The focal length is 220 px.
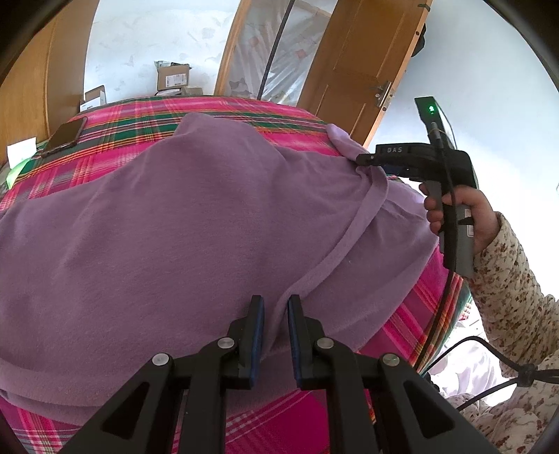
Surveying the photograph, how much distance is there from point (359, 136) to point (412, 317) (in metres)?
1.243

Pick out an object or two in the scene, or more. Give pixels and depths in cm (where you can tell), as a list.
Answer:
- phone (65, 136)
- floral sleeve (507, 286)
- purple garment (182, 224): 14.0 cm
- green light (430, 108)

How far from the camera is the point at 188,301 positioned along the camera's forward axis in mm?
114

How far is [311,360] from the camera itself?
0.238 ft

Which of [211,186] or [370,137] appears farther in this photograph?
[370,137]

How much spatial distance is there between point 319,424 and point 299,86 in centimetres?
226.6

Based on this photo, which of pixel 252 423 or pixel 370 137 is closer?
pixel 252 423

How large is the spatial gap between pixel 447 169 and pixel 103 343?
30.4 cm

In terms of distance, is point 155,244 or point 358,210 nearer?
point 155,244

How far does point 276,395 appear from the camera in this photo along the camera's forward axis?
0.319ft

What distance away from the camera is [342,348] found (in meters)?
0.075

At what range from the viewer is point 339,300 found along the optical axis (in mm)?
149

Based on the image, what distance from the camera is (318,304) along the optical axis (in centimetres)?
14.2

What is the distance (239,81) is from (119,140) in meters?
1.711

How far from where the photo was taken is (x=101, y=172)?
17.2cm

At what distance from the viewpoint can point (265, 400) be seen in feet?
0.310

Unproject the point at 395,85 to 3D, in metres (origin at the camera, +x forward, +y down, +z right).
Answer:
(0.760, -0.859, 0.623)

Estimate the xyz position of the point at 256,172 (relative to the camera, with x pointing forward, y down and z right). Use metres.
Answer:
(0.193, -0.071, -0.019)
